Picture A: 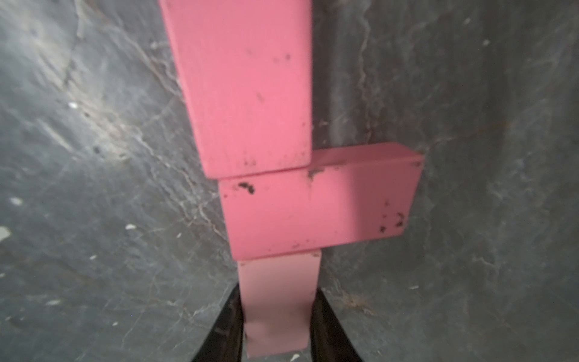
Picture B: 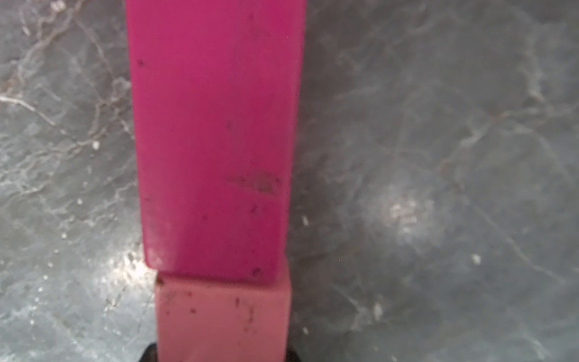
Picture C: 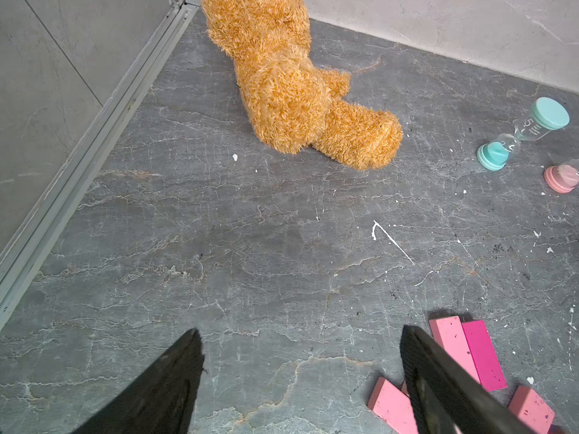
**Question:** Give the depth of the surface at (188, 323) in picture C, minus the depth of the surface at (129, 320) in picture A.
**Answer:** 16.5 centimeters

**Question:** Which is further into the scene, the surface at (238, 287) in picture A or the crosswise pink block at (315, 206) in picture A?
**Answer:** The surface at (238, 287) in picture A

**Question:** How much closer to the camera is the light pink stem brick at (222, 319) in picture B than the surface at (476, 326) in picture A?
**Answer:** 7.9 centimeters

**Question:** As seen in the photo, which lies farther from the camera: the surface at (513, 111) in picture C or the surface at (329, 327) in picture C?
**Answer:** The surface at (513, 111) in picture C

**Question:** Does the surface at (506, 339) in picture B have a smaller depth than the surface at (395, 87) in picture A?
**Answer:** No

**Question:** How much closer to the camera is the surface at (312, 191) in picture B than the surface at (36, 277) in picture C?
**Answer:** 18.7 centimeters

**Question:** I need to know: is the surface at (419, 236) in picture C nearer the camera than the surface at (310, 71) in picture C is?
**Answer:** No

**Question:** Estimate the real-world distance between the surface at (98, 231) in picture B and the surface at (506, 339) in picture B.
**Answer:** 10.4 centimeters

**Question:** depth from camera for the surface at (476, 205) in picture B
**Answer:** 8.3 centimeters

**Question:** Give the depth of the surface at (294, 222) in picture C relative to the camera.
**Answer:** 30.2 centimeters

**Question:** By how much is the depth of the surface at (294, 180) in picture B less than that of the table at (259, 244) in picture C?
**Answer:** 21.1 centimeters

